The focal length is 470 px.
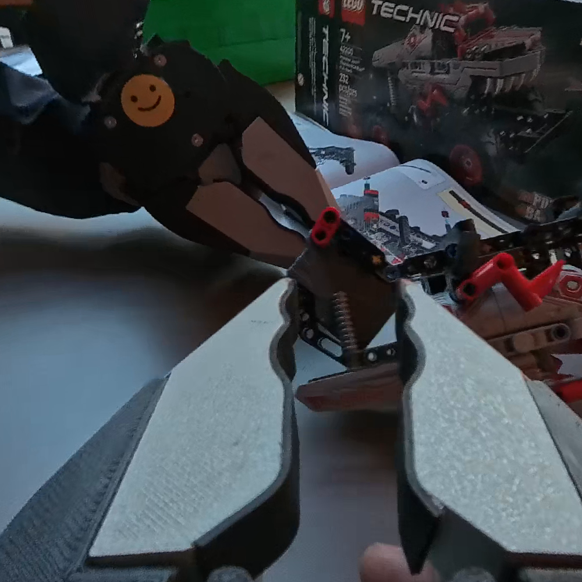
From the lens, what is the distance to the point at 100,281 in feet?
1.026

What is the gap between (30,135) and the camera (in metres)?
0.312

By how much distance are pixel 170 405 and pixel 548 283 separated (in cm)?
13.5

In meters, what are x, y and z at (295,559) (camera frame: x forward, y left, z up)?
(0.165, -0.002, -0.100)

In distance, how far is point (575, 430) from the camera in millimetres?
75

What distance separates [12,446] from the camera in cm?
21.7

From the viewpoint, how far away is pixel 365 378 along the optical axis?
18.1 centimetres

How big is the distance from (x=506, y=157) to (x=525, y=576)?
340 mm

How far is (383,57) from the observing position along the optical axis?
40.3 cm

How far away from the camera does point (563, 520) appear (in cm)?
6.0

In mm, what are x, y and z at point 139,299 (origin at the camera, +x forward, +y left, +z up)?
(296, 88, -8)

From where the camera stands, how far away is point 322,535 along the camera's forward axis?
171 millimetres

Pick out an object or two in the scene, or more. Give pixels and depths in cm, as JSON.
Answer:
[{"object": "model", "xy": [546, 291], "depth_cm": 15.8}, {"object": "open instruction booklet", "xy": [401, 206], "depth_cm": 35.2}]
